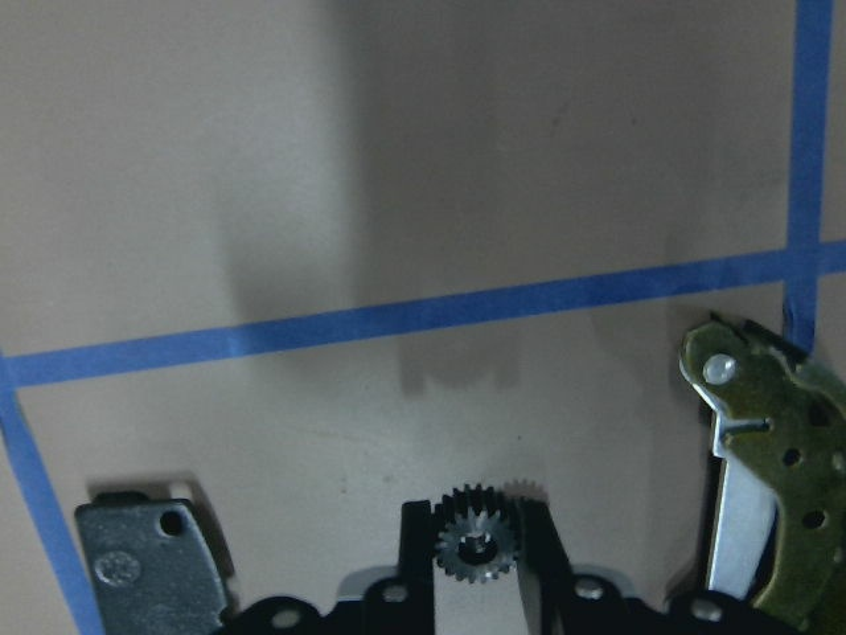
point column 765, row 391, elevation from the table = 19 mm
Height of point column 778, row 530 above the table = 16 mm
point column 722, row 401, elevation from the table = 17 mm
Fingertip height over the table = 40 mm
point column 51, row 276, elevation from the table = 0 mm
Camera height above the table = 172 mm
